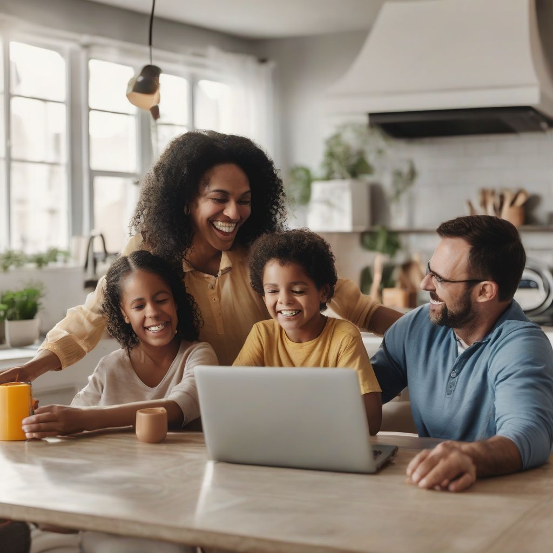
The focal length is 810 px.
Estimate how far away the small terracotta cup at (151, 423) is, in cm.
170.9
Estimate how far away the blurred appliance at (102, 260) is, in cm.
476.6
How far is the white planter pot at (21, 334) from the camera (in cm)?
388.9
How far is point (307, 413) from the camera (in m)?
1.467
